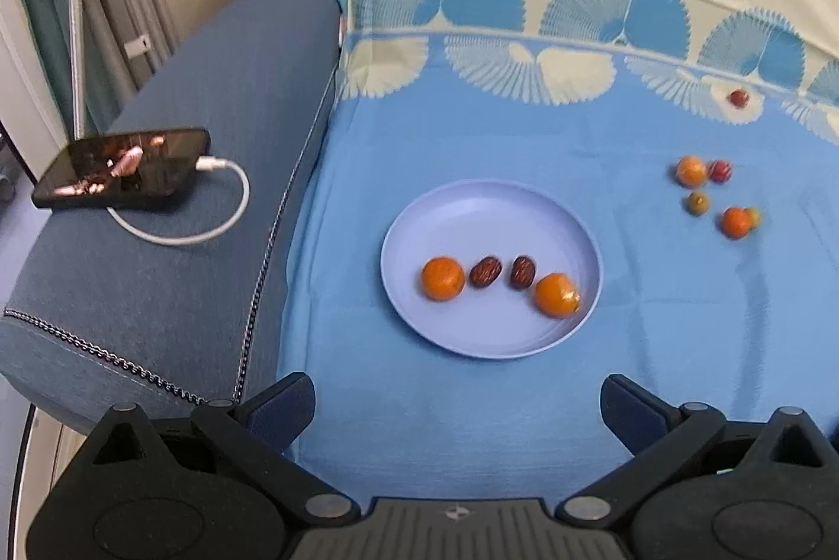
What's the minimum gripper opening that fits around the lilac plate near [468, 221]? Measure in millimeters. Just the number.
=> 200
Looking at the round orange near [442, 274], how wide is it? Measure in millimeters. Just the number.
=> 38
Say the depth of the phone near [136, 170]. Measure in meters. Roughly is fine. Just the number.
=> 0.25
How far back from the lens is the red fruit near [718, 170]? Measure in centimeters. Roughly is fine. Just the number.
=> 49
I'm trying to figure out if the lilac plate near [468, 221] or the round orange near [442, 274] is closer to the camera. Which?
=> round orange
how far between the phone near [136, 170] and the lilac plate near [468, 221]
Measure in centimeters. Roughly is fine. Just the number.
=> 31
